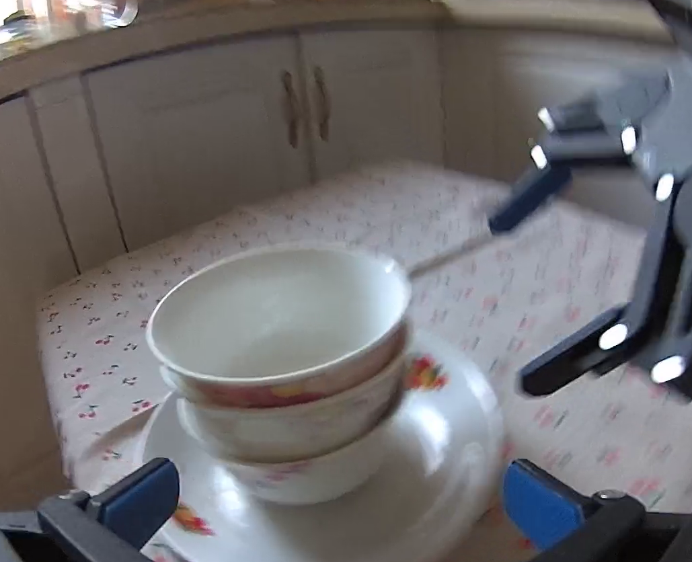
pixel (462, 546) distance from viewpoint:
0.210 m
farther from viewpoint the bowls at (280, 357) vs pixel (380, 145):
pixel (380, 145)
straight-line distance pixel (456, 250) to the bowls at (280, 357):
0.287 m
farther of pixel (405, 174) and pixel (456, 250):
pixel (405, 174)
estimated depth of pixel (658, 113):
0.170 m
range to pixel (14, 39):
0.802 m
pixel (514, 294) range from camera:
0.399 m
